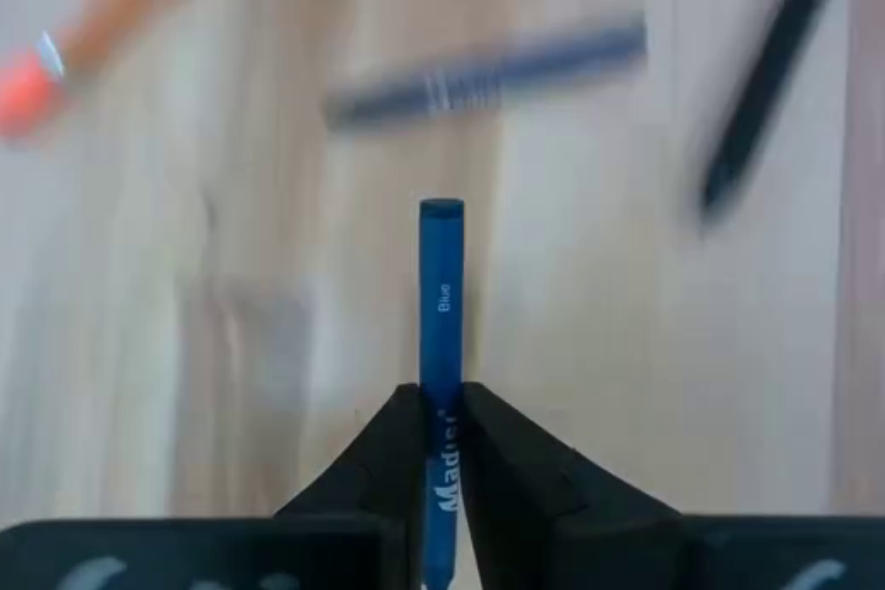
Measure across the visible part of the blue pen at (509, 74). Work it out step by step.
Physical size ~ 8.9 cm
Opposite edges: (326, 118), (645, 43)
Apparent size = sqrt((645 - 326)**2 + (118 - 43)**2) = 328 px
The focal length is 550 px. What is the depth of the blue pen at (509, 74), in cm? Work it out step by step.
Distance = focal length * physical size / apparent size = 550 * 8.9 / 328 = 14.9 cm
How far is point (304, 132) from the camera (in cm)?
15.5
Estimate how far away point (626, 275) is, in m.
0.141
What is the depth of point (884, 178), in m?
0.138
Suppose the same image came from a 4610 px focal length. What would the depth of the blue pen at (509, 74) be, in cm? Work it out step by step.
Distance = focal length * physical size / apparent size = 4610 * 8.9 / 328 = 125.1 cm
